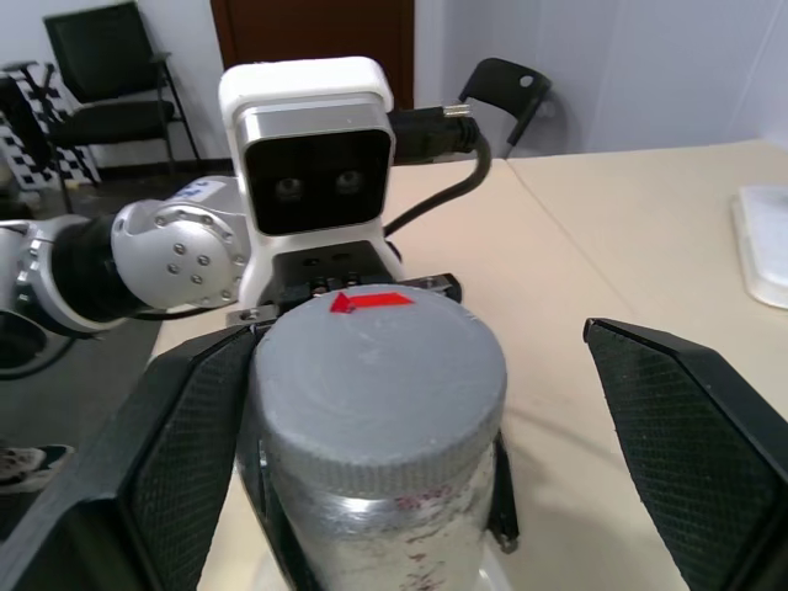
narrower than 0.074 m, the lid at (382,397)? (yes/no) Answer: yes
